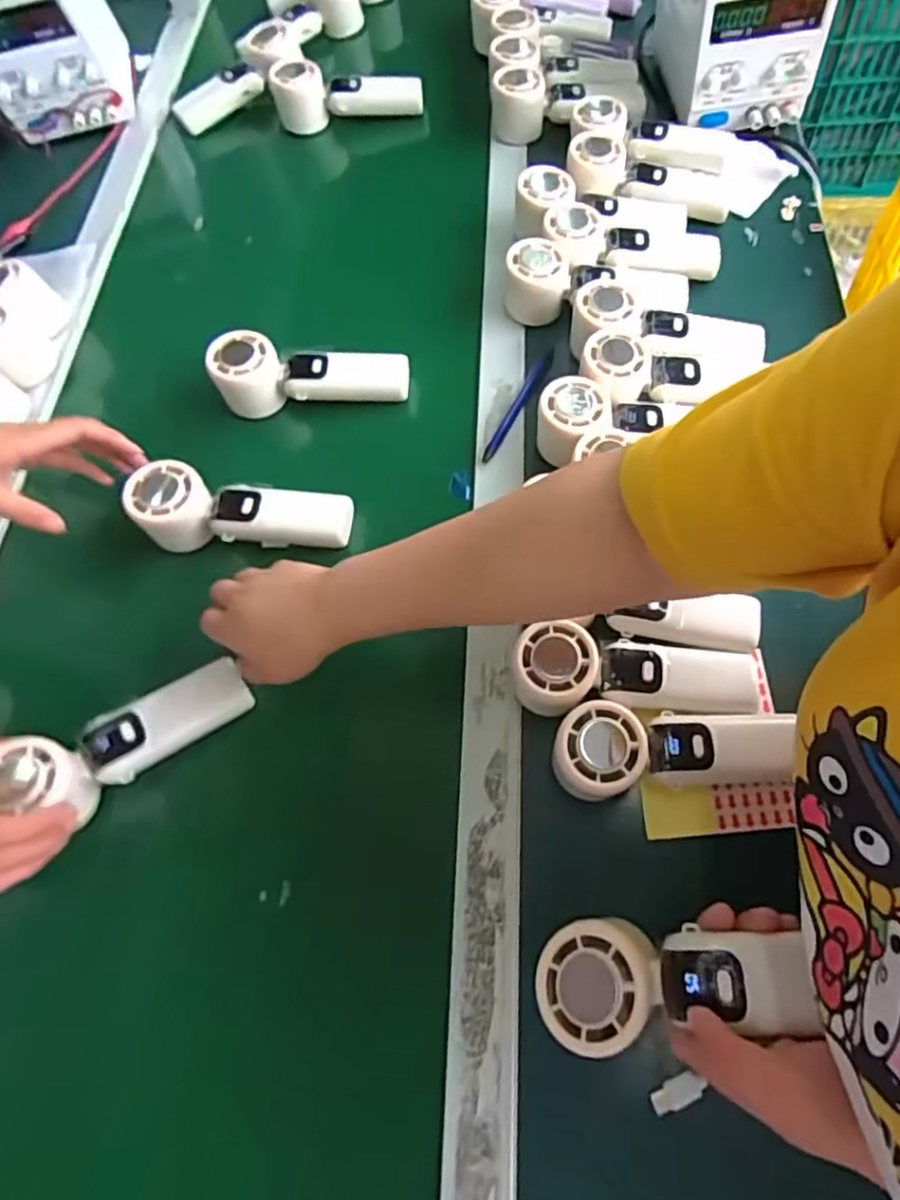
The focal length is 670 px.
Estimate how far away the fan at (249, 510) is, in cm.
53.4
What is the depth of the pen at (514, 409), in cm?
59.0
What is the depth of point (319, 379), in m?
0.571
